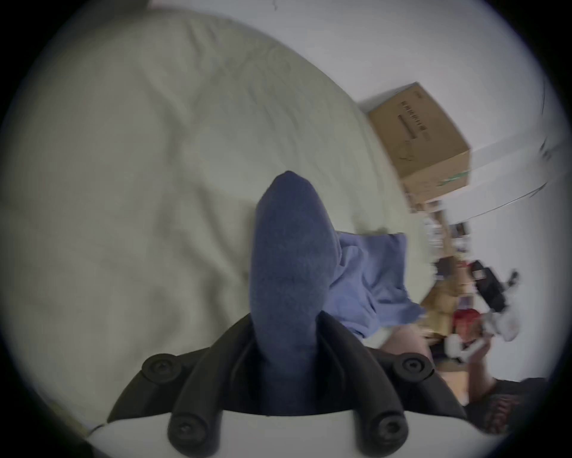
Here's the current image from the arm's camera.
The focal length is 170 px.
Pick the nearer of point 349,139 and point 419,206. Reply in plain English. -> The closer one is point 349,139.
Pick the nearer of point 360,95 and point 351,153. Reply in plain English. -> The closer one is point 351,153.
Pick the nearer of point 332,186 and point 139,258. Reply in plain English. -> The closer one is point 139,258.
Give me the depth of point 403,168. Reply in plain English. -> About 758 millimetres from the camera.
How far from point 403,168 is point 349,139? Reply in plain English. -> Best guess: 618 millimetres.
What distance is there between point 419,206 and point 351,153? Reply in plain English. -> roughly 1206 millimetres
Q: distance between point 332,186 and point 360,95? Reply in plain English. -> Roughly 1092 millimetres in a straight line.
